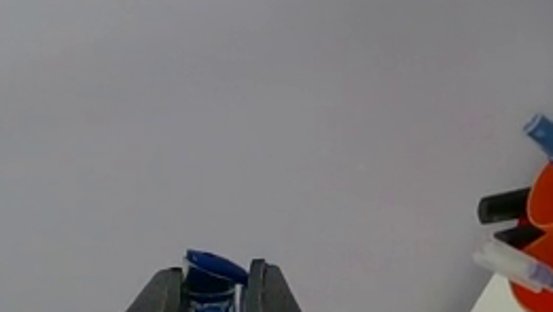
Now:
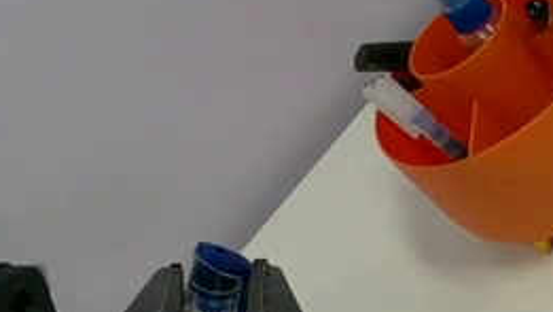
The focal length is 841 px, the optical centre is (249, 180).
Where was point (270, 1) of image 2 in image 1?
[399, 162]
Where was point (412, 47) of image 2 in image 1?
[528, 197]
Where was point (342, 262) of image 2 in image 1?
out of view
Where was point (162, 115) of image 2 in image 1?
[313, 288]
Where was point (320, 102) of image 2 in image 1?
[468, 251]
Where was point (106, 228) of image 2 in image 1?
out of view
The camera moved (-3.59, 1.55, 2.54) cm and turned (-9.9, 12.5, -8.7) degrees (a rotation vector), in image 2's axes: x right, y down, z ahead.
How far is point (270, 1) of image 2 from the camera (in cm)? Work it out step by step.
Match in image 1: (399, 162)
Lens distortion: small
With the camera's turn undone = (399, 162) rotated by (9.9, -12.5, 8.7) degrees = (227, 25)
Parallax in x = 227 - 270 = -43 px
Pixels from centre = 227 - 249 = -22 px
Depth = (focal length * move right - pixels from centre * move ahead) / parallax = (841 * (-3.59) - (-22) * 2.54) / (-43) = (-3019.19 - (-55.88)) / (-43) = -2963.31 / (-43) = 68.9 cm
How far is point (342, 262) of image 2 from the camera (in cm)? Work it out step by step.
Match in image 1: out of view, so can't triangulate
Depth ≈ 60.5 cm
